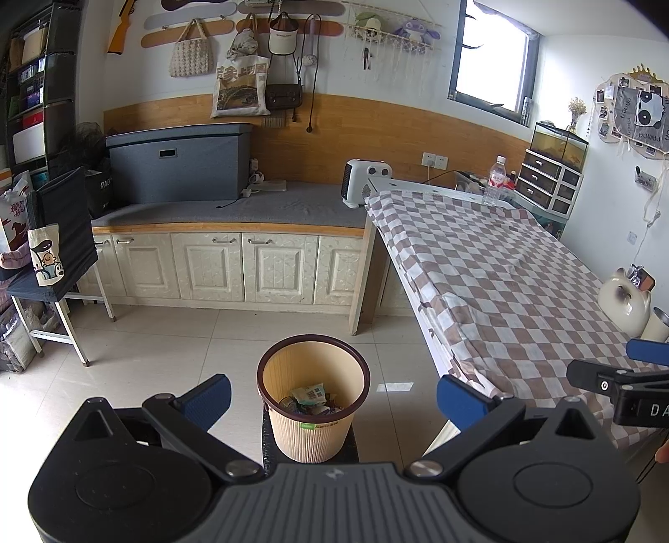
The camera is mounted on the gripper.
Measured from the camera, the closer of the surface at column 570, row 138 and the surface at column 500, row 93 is the surface at column 570, row 138.
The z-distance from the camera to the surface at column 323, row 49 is 1.25 meters.
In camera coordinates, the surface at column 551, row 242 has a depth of 0.89 meters.
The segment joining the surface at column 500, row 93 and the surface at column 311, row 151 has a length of 1.35 meters.
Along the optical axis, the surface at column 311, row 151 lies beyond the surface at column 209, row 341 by 0.24 meters.
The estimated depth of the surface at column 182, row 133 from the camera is 1.16 meters.
